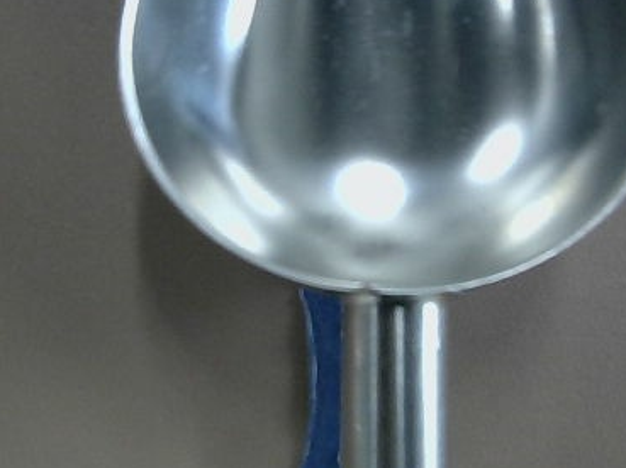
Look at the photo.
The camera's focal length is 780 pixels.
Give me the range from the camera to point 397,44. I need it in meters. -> 0.152 meters
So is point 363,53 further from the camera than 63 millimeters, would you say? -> Yes
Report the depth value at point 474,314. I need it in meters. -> 0.178 meters
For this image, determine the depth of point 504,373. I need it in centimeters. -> 17.8 centimeters
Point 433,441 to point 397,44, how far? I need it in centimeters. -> 7.6 centimeters
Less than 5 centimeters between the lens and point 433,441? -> No
